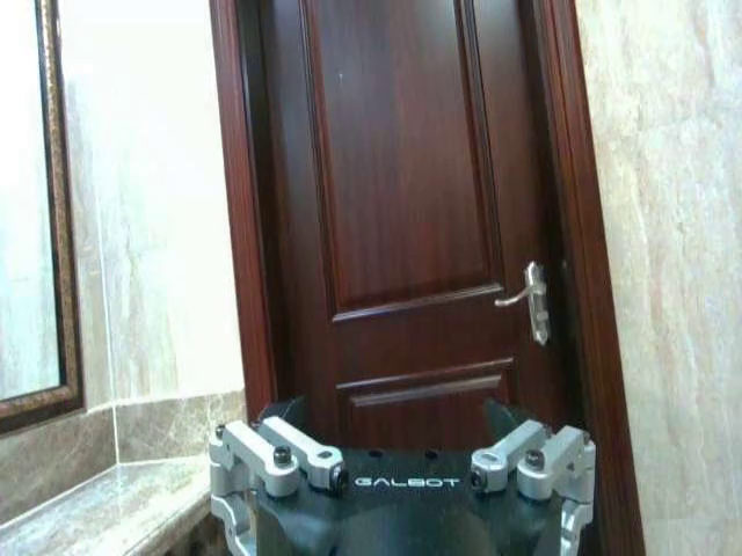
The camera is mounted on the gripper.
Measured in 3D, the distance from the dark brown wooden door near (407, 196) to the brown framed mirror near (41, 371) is 105.1 cm.
